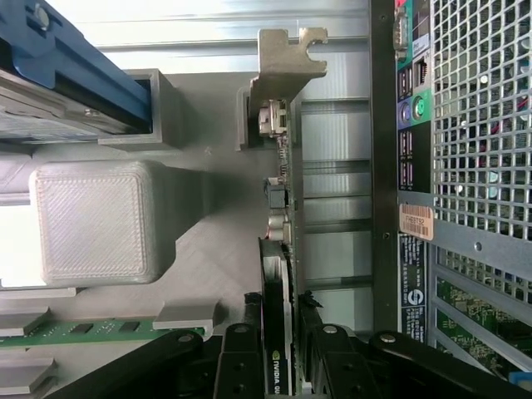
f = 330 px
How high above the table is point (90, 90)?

3.9 inches

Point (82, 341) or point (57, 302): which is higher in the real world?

Point (82, 341)

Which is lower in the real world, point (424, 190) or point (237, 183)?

Point (237, 183)

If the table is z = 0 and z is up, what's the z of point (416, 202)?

1.7 inches

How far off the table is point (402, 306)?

0.8 inches

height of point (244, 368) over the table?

5.4 inches

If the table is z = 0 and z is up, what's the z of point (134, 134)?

1.5 inches

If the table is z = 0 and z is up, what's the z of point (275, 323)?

3.3 inches

